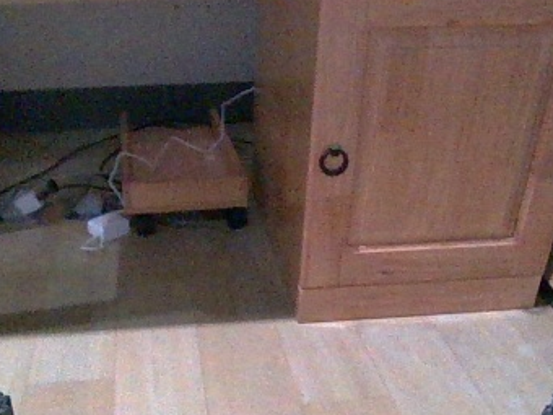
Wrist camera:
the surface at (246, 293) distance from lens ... 1.134 m
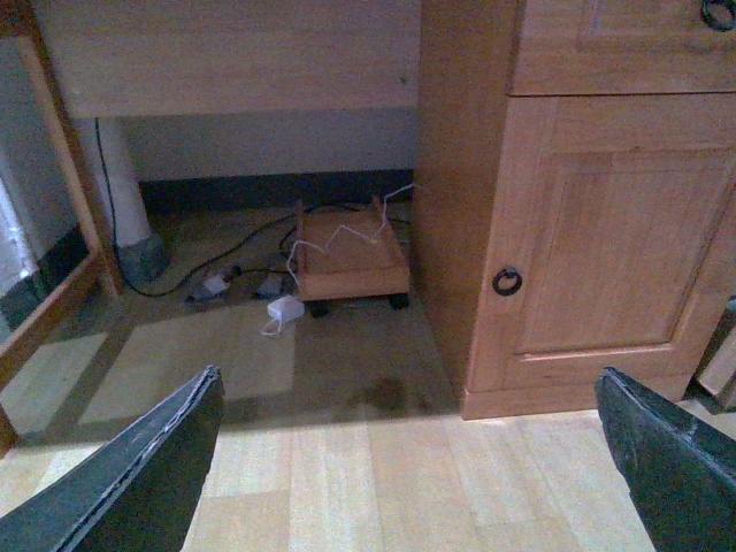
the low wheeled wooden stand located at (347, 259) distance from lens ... 1.125 m
